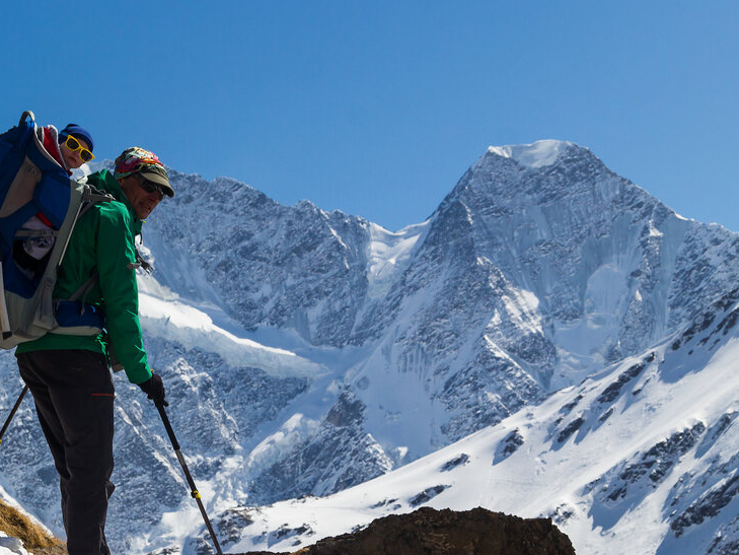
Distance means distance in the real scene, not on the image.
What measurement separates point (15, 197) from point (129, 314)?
34.1 inches

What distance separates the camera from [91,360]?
5.23 m

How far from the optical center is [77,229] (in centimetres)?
518

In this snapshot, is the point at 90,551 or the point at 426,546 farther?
the point at 426,546

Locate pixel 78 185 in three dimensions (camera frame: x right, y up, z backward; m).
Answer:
(-1.63, 0.52, -5.28)

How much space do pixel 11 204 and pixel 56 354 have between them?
0.85 m

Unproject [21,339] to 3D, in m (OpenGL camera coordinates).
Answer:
(-1.85, -0.33, -4.99)

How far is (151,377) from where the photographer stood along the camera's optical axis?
5.11m

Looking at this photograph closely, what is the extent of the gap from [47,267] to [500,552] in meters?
3.60

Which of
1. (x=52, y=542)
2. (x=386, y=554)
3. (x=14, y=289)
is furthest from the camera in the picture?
(x=52, y=542)

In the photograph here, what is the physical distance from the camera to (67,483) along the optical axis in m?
5.46

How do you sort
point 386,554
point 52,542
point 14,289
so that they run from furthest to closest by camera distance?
point 52,542 > point 386,554 > point 14,289

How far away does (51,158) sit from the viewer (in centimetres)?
509

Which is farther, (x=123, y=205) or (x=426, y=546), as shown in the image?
(x=426, y=546)

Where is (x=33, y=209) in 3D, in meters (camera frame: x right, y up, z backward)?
(-1.80, 0.37, -5.06)

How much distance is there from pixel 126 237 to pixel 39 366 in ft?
2.83

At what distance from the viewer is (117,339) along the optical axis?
5112 mm

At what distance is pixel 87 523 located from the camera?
529 centimetres

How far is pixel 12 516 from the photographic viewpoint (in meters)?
8.92

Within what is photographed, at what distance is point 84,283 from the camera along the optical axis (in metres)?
5.22

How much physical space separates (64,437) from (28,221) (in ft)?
4.63

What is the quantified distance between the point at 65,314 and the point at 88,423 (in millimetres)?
630

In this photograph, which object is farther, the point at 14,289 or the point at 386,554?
the point at 386,554
